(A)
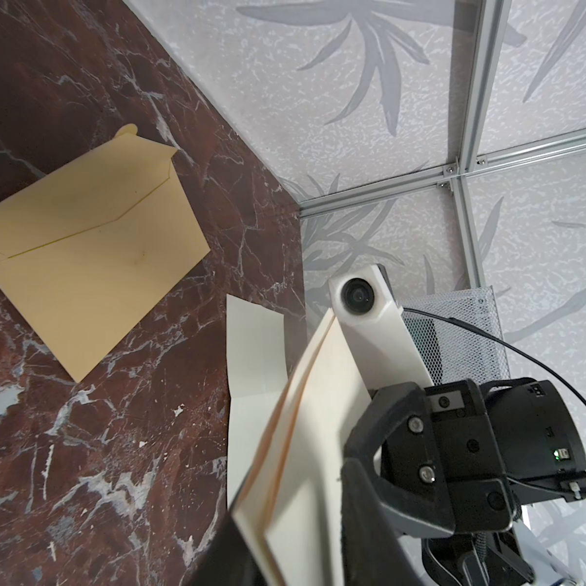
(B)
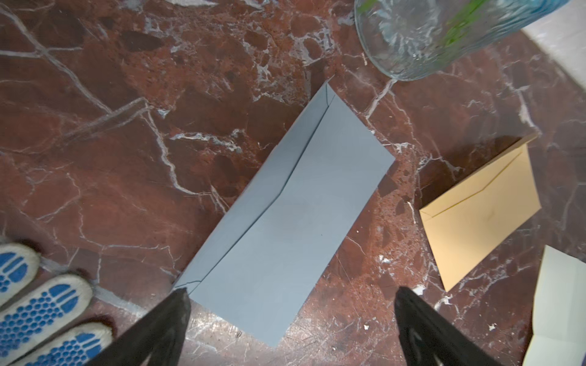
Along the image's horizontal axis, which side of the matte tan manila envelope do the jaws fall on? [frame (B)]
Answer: left
